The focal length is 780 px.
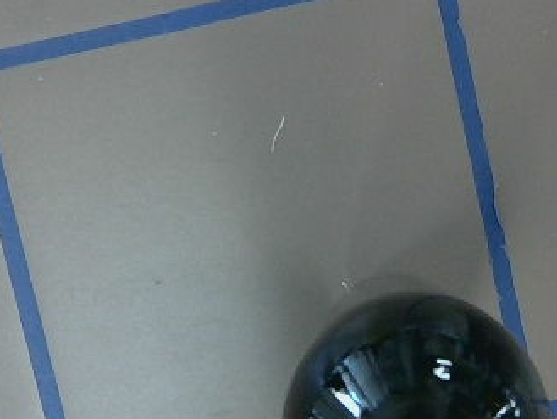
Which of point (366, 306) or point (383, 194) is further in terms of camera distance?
point (383, 194)

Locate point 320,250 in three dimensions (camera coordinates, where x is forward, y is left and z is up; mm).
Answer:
(405, -22, -21)

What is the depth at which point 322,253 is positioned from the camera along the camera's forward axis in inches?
15.93

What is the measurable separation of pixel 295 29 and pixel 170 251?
0.13 m

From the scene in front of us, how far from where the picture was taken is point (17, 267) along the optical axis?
41.7 cm

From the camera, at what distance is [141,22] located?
0.41m

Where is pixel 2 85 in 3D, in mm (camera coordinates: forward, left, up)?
(413, 137, 62)

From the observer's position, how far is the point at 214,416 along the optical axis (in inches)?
16.27

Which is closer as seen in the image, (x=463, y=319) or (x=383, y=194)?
(x=463, y=319)

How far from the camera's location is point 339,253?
1.326 ft

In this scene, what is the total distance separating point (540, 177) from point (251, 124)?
152 millimetres

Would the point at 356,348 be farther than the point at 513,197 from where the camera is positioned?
No

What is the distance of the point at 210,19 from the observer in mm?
403

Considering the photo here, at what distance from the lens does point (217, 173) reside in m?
0.41

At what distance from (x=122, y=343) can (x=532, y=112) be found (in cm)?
24.2

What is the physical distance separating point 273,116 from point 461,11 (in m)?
0.11

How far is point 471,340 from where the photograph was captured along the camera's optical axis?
208 millimetres

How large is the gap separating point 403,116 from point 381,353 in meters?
0.21

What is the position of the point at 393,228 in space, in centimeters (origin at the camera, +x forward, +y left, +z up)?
(40.1, -5.9, -1.0)

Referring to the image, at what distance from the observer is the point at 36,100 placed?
16.22 inches

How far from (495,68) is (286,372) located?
0.19 metres
